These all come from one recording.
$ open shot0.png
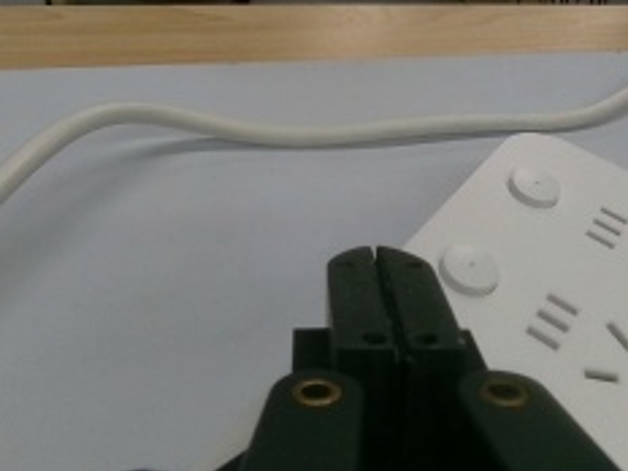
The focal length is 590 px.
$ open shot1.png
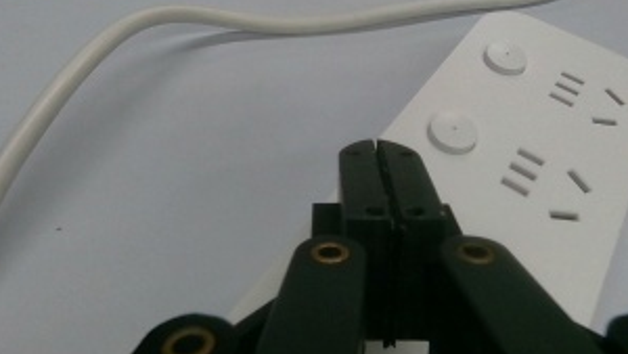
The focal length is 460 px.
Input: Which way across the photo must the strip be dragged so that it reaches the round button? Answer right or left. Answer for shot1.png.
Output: left
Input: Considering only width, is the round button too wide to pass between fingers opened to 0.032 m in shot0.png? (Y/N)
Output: N
